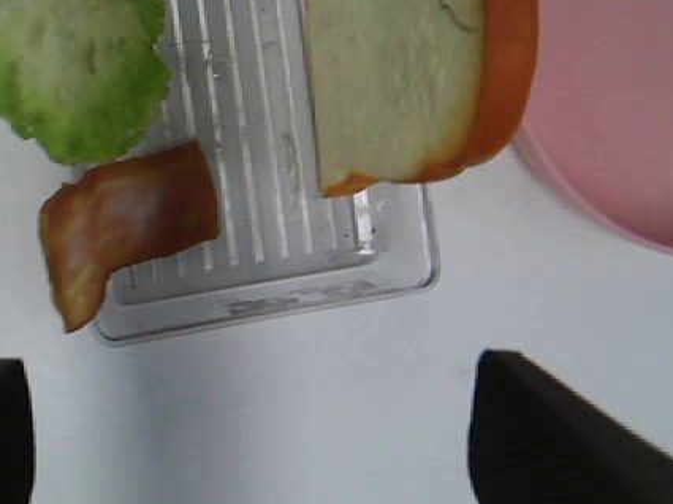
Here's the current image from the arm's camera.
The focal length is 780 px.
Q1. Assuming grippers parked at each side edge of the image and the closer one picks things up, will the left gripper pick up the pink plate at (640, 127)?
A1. no

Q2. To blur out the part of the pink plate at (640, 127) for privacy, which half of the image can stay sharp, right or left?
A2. left

